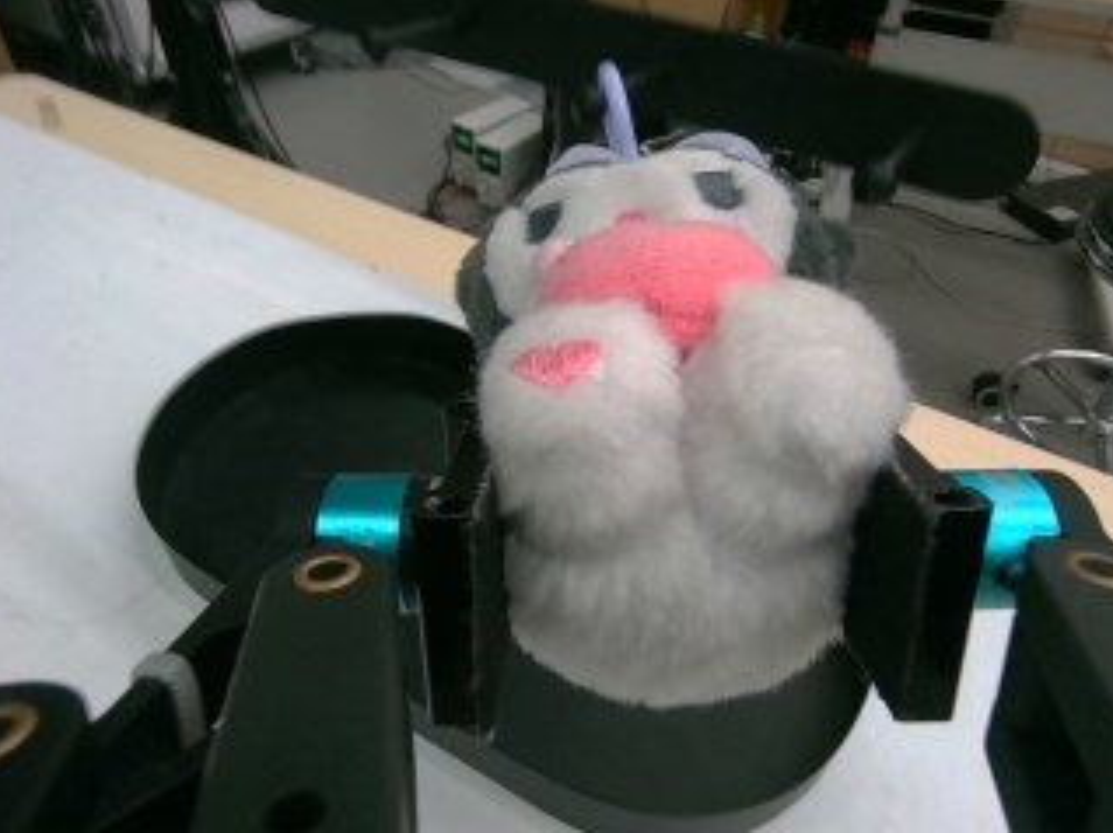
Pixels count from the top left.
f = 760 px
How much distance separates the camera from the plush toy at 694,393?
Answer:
roughly 3.0 in
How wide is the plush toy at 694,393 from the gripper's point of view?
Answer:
roughly 1.7 in
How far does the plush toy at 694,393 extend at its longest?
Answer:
roughly 2.7 in
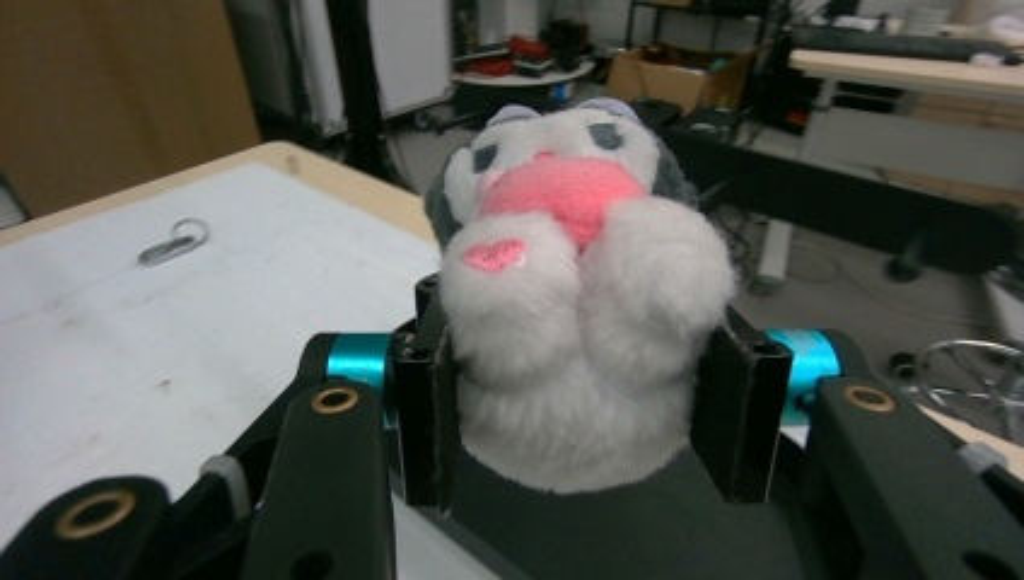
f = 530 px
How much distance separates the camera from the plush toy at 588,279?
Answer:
roughly 3.0 in
